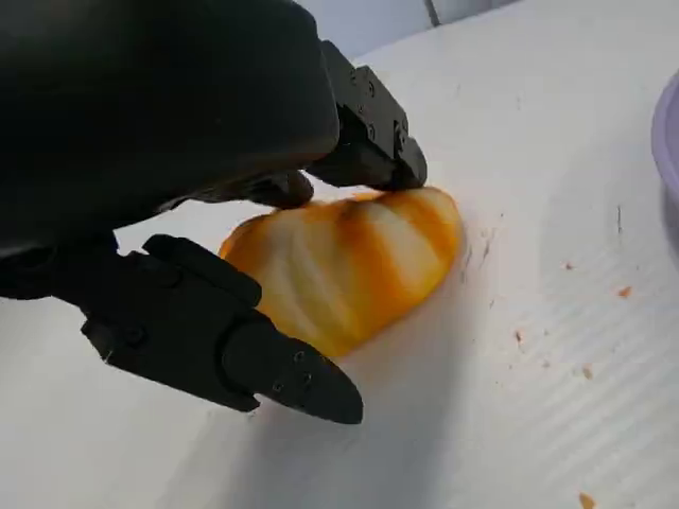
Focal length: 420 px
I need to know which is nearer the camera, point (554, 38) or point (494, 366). It looks like point (494, 366) is nearer.
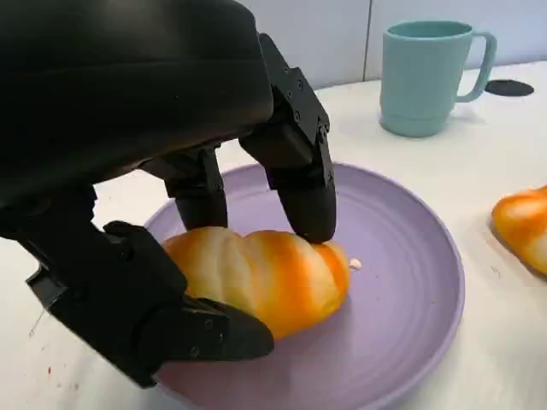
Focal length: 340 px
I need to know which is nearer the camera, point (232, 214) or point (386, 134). It looks like point (232, 214) is nearer.
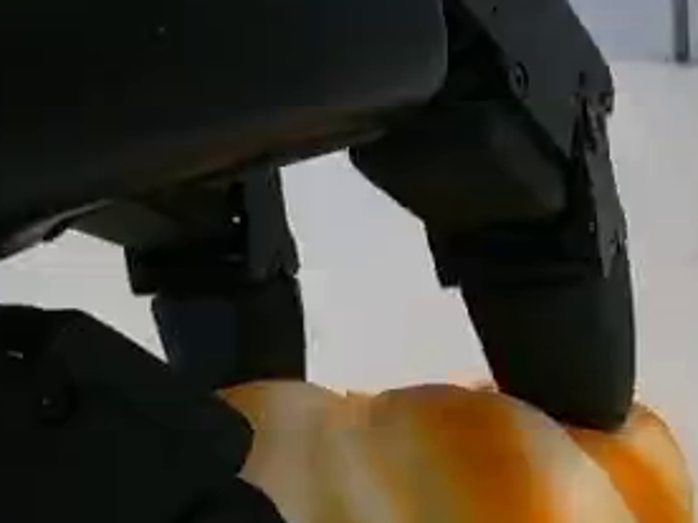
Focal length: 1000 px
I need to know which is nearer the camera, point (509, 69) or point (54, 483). It looks like point (54, 483) is nearer.
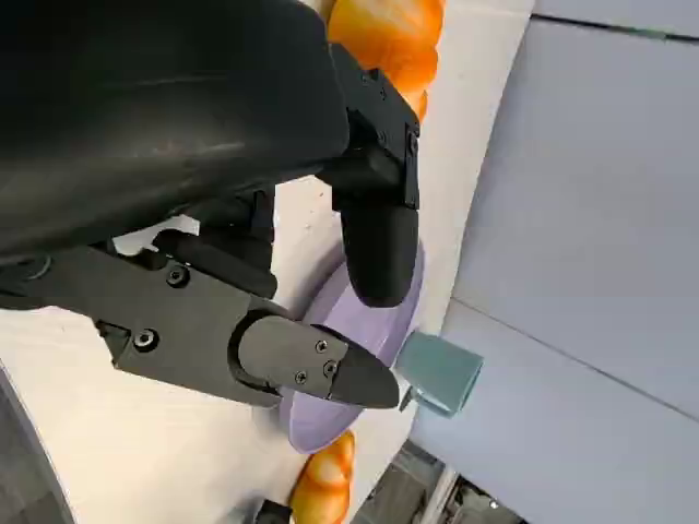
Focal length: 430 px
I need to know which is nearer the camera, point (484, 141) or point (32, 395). It looks like point (32, 395) is nearer.
